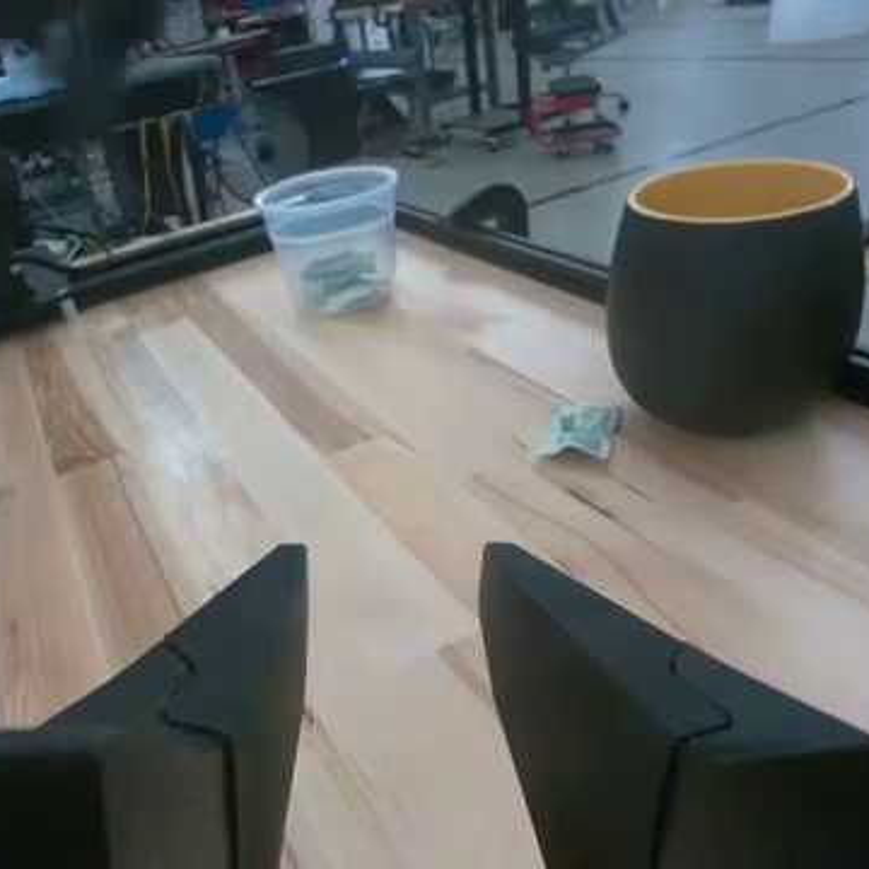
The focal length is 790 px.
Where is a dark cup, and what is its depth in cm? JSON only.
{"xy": [739, 254], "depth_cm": 30.6}
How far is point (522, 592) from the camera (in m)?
0.09
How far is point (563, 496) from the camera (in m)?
0.35
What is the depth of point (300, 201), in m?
0.61
